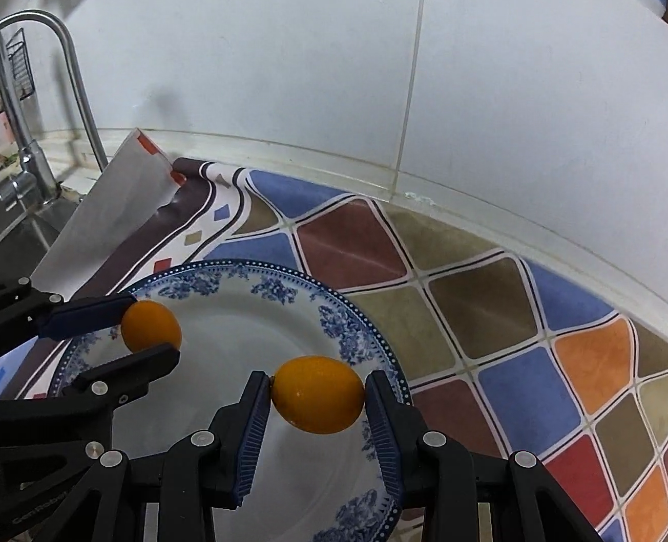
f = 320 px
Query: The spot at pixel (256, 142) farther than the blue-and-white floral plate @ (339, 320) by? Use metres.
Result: 0.063 metres
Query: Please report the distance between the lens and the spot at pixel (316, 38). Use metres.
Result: 0.169 metres
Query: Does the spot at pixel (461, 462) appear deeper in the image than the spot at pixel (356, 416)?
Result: No
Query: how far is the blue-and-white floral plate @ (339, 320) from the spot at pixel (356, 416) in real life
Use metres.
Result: 0.078 metres
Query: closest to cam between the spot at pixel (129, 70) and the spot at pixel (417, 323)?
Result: The spot at pixel (417, 323)
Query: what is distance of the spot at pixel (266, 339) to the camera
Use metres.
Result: 0.181 metres
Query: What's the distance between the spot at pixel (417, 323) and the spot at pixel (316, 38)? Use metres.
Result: 0.202 metres
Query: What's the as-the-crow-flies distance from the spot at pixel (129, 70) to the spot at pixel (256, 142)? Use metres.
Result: 0.186 metres
